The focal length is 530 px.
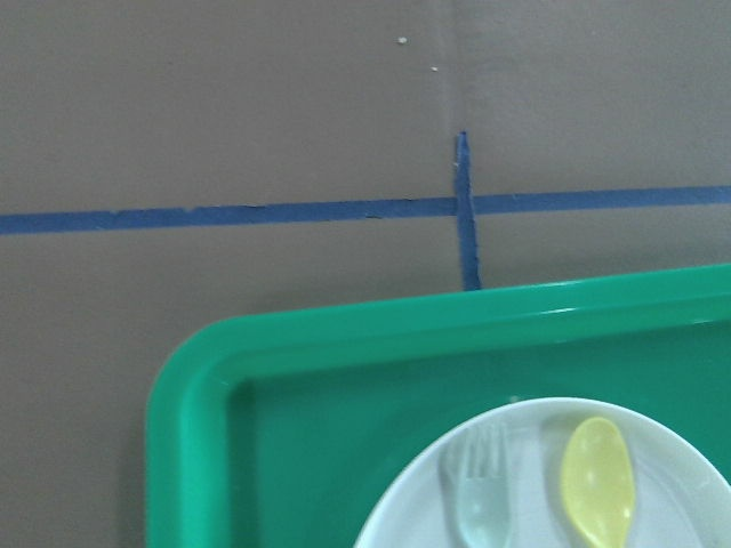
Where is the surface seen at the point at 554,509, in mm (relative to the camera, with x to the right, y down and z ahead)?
(80, 99, 226)

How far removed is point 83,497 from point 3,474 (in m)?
0.04

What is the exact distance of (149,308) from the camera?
0.25 metres

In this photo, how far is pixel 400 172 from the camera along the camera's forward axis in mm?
266

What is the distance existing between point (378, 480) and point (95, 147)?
20.6cm

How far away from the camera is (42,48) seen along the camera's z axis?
0.874ft

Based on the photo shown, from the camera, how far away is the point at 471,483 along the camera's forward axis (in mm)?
224

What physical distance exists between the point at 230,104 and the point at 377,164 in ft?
0.26

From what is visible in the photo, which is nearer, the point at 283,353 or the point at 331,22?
the point at 283,353

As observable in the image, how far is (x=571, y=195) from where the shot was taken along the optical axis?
27.5 cm

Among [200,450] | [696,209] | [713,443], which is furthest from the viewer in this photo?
[696,209]

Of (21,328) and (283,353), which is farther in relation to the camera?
(21,328)

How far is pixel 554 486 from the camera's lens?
227 millimetres

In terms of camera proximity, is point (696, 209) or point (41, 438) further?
point (696, 209)

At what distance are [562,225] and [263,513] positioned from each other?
0.20 metres

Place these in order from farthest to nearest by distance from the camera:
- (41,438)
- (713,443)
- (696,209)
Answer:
(696,209) > (713,443) > (41,438)

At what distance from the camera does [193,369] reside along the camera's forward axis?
200mm

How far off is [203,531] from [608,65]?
29.8 centimetres

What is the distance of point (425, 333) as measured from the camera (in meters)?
0.22

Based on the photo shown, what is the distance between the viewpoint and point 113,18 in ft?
0.89

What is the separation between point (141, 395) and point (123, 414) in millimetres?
11

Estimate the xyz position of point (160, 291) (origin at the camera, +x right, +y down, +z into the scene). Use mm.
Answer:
(-96, 7, 248)

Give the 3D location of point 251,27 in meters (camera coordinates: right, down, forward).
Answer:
(-0.059, -0.129, 0.274)
